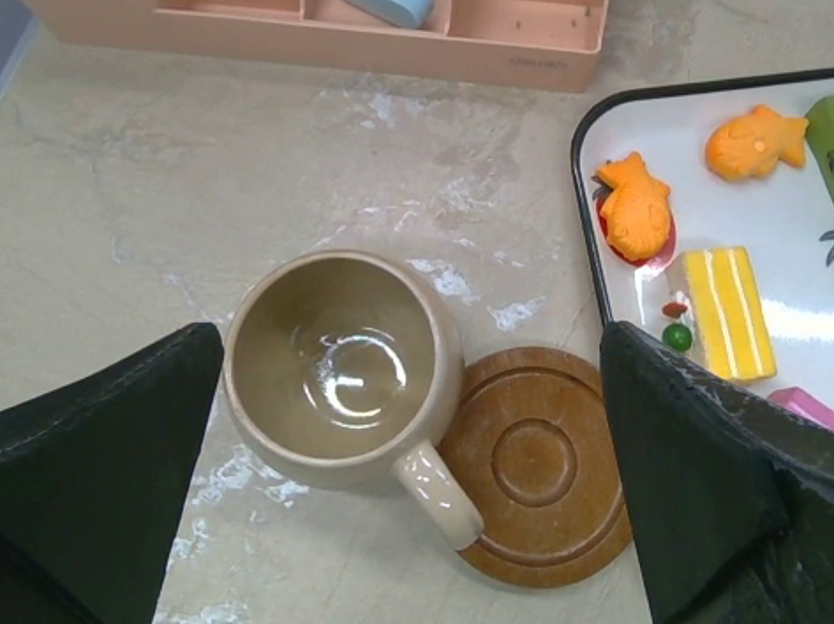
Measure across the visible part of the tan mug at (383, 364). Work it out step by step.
Actual size ≈ 8.5 cm
Edges: (331, 487), (420, 280)
Size in pixels = sqrt((420 - 331)^2 + (487 - 280)^2) = 225 px
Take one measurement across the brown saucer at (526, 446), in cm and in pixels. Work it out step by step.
Actual size ≈ 10.7 cm
Edges: (506, 350), (555, 585)
Size in pixels = sqrt((555 - 506)^2 + (585 - 350)^2) = 240 px
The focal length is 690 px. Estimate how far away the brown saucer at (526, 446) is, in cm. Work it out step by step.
Depth = focal length * actual size / size in pixels = 690 * 10.7 / 240 = 30.8 cm
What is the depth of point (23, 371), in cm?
35.1
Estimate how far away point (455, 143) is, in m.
0.392
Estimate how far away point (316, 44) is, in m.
0.386
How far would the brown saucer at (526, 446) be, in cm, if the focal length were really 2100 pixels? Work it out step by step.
Depth = focal length * actual size / size in pixels = 2100 * 10.7 / 240 = 93.6 cm
